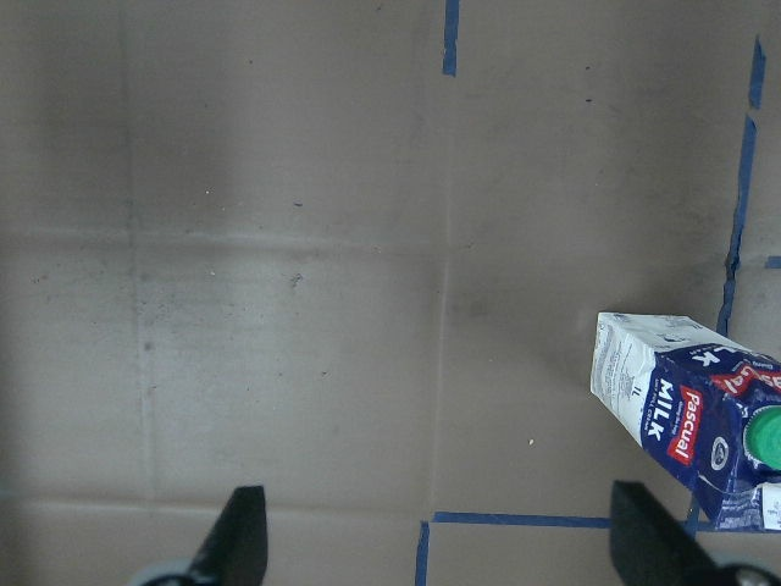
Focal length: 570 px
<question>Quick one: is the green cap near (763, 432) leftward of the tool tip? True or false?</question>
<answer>False.</answer>
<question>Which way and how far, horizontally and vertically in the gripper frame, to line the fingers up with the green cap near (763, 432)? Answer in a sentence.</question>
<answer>The in-plane displacement from the gripper axis to the green cap near (763, 432) amounts to 6.8 in to the right and 0.9 in down.</answer>
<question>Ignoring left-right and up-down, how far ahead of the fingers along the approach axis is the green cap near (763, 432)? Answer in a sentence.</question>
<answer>Projected onto the approach axis, the distance from the fingertips to the green cap near (763, 432) comes to 4.8 in.</answer>
